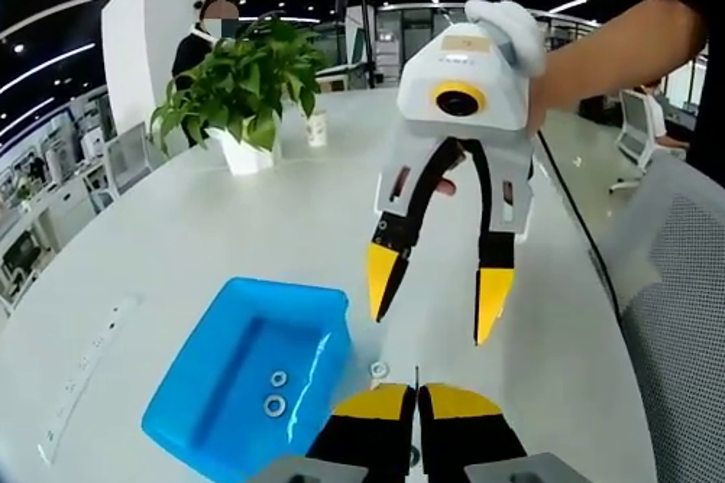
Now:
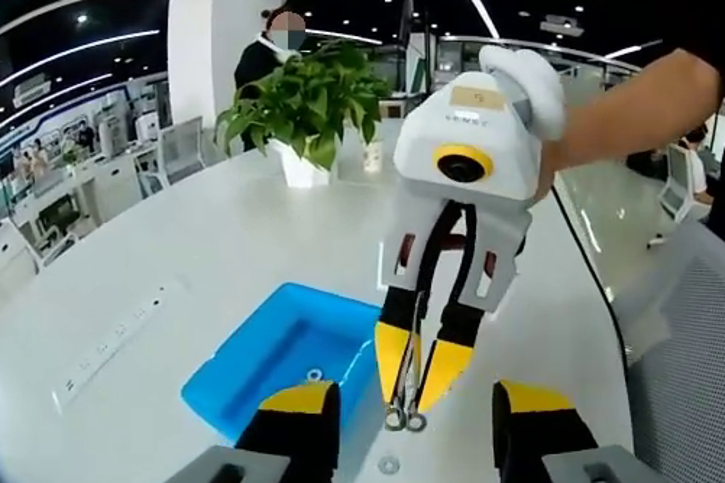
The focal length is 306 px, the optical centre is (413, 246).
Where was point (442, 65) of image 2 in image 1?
[382, 36]
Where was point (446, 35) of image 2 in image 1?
[384, 5]
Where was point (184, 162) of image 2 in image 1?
[133, 172]
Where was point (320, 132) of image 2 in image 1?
[256, 112]
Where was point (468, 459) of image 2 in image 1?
hidden
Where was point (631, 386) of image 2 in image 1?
[626, 333]
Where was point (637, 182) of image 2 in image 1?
[591, 130]
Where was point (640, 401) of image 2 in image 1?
[638, 352]
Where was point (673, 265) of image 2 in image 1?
[654, 204]
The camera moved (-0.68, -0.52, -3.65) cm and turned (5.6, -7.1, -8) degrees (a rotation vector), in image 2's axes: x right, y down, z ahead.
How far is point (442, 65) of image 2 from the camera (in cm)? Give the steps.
Match in image 1: (382, 36)
Lens distortion: too large to triangulate
Estimated depth ≈ 528.9 cm
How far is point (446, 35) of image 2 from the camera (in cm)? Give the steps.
Match in image 1: (384, 5)
Lens distortion: too large to triangulate
Estimated depth ≈ 493.7 cm
